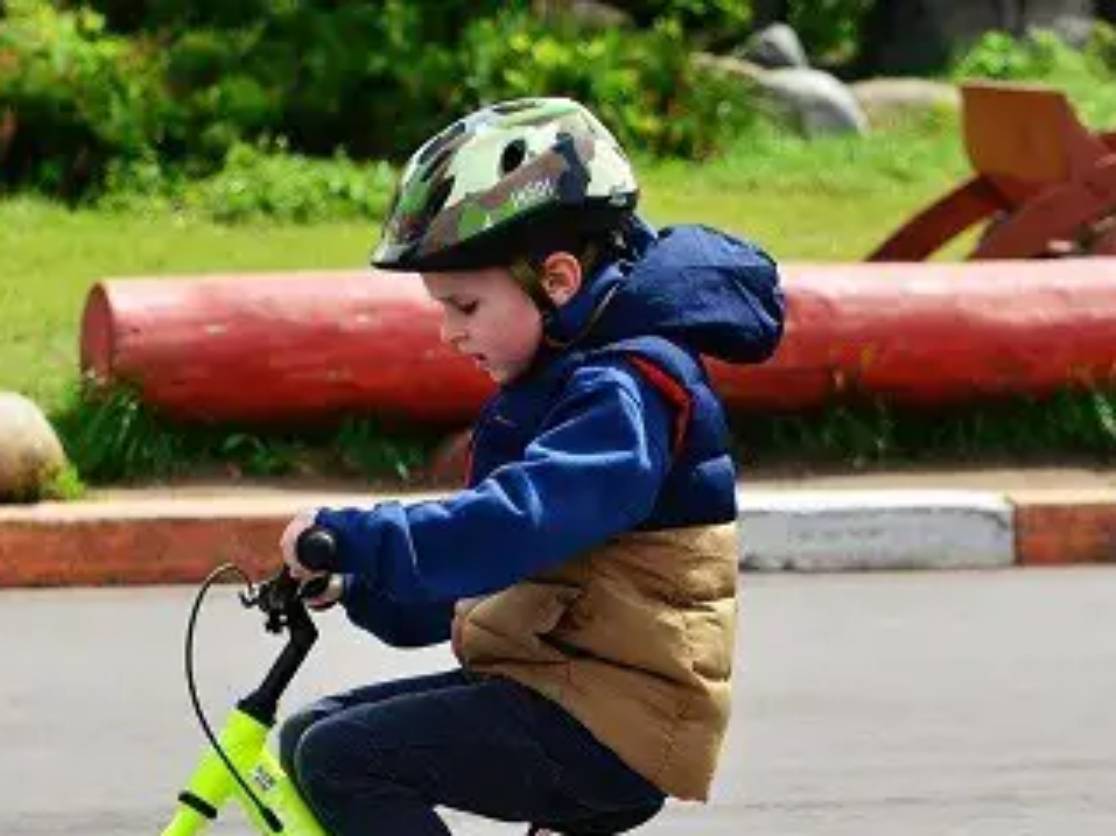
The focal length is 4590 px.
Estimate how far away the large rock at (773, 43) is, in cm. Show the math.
Edges: (736, 51), (805, 51)
Physical size ≈ 31.3 cm
Size in pixels = 805 − 736 = 69 px
Distance = focal length × physical size ÷ size in pixels = 4590 × 31.3 ÷ 69 = 2082.1 cm
